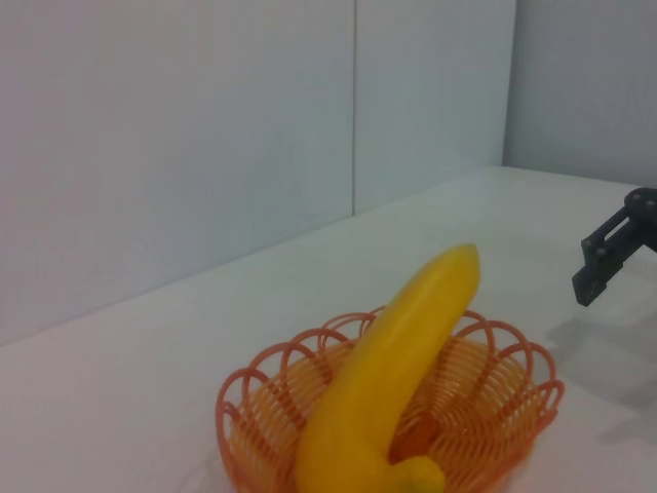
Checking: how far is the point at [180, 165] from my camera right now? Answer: Measured from the camera, the point at [180, 165] is 19.0 in away.
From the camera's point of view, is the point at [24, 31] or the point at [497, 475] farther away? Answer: Between the point at [497, 475] and the point at [24, 31], the more distant from the lens is the point at [24, 31].
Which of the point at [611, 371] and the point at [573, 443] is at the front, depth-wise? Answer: Comparing how far the point at [611, 371] and the point at [573, 443] are from the camera, the nearer is the point at [573, 443].
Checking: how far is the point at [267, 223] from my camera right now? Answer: The point at [267, 223] has a depth from the camera of 22.7 in.
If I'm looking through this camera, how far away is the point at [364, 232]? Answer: The distance between the lens and the point at [364, 232] is 24.9 in.
